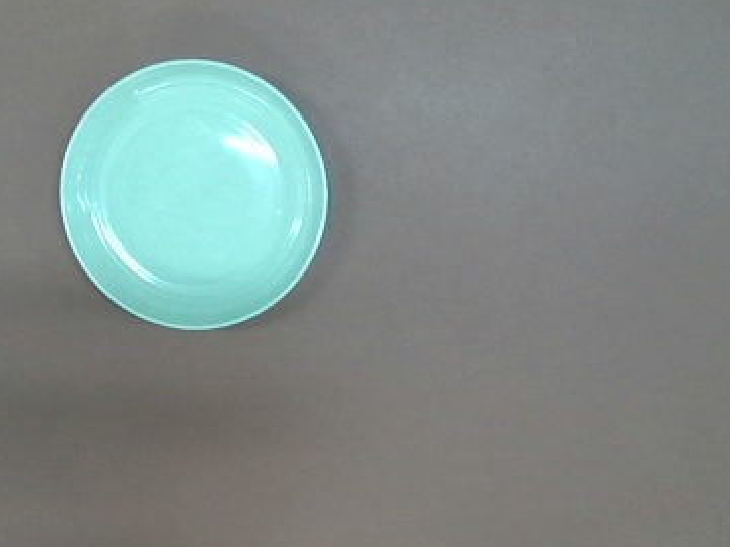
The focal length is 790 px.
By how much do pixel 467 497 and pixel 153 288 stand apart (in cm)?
30.5

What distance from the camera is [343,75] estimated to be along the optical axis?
0.598 meters

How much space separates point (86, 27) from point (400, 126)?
0.247m

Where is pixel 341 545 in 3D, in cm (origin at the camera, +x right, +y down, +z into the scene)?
(-2.0, 22.7, 64.1)

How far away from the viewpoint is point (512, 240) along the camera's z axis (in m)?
0.622

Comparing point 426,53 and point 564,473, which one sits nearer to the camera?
point 426,53

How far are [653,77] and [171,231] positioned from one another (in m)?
0.381

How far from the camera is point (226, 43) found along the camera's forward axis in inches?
23.16

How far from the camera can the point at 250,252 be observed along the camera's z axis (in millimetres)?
604

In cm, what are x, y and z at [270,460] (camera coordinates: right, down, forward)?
(-7.7, 15.3, 62.8)

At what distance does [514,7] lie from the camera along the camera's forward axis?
60.1 cm

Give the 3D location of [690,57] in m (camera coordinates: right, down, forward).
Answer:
(0.239, -0.159, 0.615)

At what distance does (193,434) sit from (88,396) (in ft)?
0.297

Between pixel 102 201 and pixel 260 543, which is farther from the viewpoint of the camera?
pixel 260 543

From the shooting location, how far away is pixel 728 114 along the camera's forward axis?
0.623m

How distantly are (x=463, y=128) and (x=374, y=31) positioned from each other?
0.323 feet

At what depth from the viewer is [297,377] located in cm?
62.2

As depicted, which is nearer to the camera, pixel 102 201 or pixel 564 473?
pixel 102 201

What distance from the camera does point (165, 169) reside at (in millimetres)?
592

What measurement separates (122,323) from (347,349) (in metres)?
0.180

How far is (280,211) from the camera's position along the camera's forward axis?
23.72 inches
